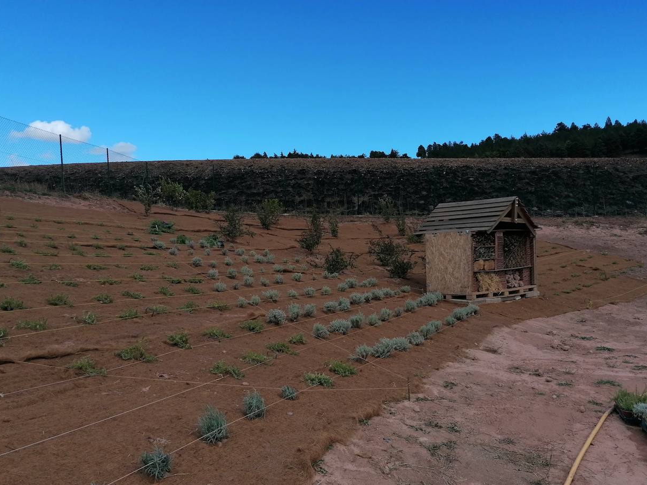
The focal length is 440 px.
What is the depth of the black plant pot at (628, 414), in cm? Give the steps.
Edges: (615, 403), (636, 425)
Actual span ≈ 39.5 cm
Span in pixels = √((636 - 615)² + (425 - 403)²) = 30 px
Distance from the camera = focal length · actual span / span in pixels = 440 · 39.5 / 30 = 579.3 cm
